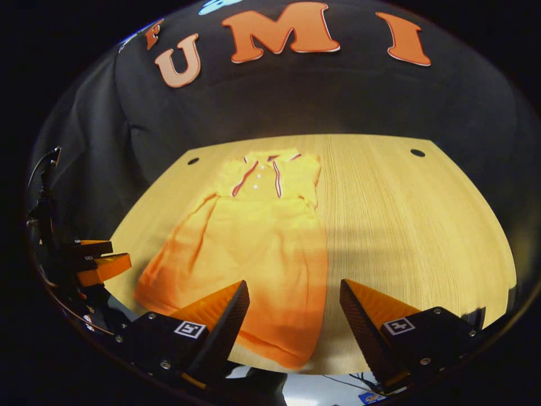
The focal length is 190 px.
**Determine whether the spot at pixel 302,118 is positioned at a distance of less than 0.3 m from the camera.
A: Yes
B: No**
B

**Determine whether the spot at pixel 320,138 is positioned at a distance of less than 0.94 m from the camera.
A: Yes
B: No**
A

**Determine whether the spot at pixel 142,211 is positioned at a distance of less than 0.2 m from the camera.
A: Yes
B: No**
B

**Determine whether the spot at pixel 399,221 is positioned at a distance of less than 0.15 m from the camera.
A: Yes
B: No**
B

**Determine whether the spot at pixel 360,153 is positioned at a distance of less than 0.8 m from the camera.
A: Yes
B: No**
A

